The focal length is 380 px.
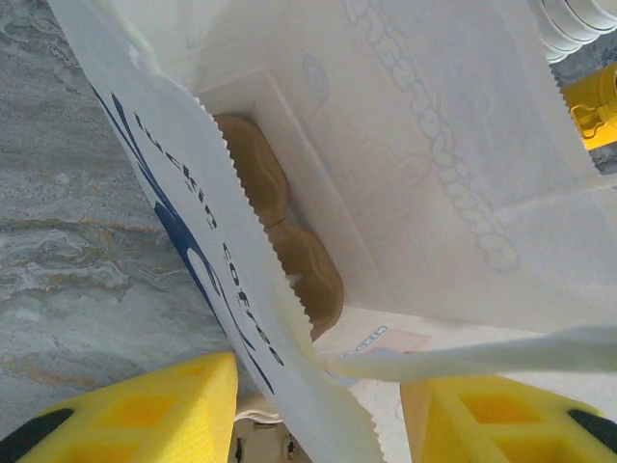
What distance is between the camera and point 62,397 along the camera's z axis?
30.2 cm

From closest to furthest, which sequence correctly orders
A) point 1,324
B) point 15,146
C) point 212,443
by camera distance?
point 212,443
point 1,324
point 15,146

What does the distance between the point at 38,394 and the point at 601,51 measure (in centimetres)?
85.9

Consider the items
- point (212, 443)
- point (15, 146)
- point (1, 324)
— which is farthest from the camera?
point (15, 146)

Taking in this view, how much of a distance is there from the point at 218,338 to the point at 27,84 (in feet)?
0.915

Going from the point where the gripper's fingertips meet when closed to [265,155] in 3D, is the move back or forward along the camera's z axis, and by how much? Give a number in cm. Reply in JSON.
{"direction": "forward", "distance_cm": 24.1}

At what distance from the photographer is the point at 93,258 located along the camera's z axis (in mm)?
324

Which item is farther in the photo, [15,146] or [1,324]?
[15,146]

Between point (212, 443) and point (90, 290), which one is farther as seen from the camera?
point (90, 290)

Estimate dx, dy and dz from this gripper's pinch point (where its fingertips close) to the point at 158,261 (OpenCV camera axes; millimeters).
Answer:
(-141, -8, 248)

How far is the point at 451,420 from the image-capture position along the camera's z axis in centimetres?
6.1

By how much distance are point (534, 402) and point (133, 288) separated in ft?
1.087

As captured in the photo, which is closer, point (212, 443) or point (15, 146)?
point (212, 443)

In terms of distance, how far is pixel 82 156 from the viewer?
13.07 inches

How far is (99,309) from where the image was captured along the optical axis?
1.050 ft

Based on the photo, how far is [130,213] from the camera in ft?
1.111

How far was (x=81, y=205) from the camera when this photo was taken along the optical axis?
327mm

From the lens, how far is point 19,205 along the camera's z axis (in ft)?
1.021

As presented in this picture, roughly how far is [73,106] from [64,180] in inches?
2.71

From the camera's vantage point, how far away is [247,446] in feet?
1.036

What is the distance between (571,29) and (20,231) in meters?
0.516

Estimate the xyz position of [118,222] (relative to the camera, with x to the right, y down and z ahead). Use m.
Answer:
(-0.173, -0.009, 0.334)

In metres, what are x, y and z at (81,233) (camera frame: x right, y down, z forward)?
(-0.200, 0.002, 0.324)

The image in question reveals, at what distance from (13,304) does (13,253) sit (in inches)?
1.62

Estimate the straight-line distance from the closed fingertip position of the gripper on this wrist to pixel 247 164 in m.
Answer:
0.265

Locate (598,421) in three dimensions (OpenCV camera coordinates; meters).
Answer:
(0.045, 0.030, 0.059)

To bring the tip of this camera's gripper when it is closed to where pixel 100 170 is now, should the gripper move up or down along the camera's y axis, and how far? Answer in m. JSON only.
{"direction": "up", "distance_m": 0.090}
